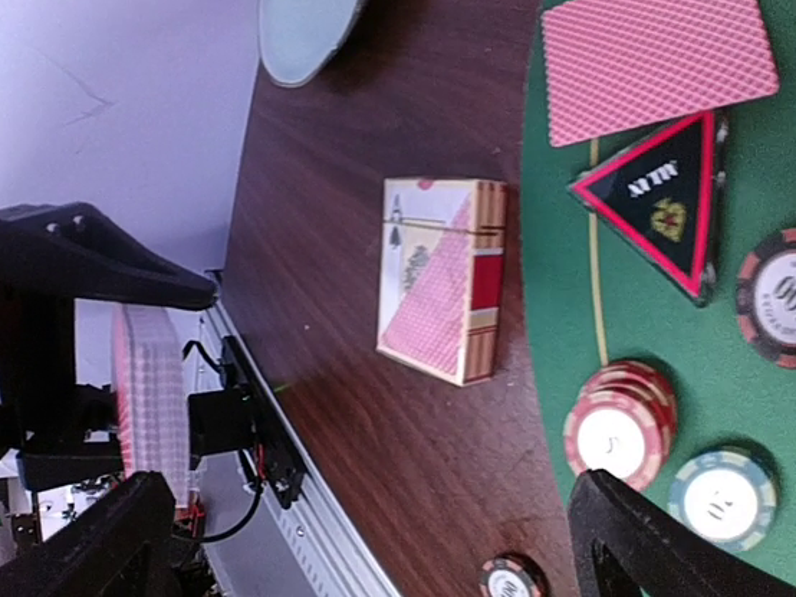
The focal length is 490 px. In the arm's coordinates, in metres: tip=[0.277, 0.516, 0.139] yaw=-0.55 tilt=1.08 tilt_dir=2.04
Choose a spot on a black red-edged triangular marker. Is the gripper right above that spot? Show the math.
Black red-edged triangular marker: pixel (654, 190)
Where the gripper would land: (616, 415)
Error right in the image ≈ 0.014 m
Error up in the image ≈ 0.074 m
Image right, in the arm's axes = (cos(yaw), sin(yaw)) = (cos(-0.55), sin(-0.55)) = (0.853, -0.523)
Image up, in the arm's axes = (-sin(yaw), cos(yaw)) = (0.523, 0.853)
Move = error right * image right + error up * image up = 0.014 * (0.853, -0.523) + 0.074 * (0.523, 0.853) = (0.051, 0.056) m
Goal = tip + move = (0.277, 0.516) + (0.051, 0.056) = (0.328, 0.572) m
Distance to move = sqrt(0.051^2 + 0.056^2) = 0.076 m
Lined up (within 0.02 m)? 0.076 >= 0.02, so no
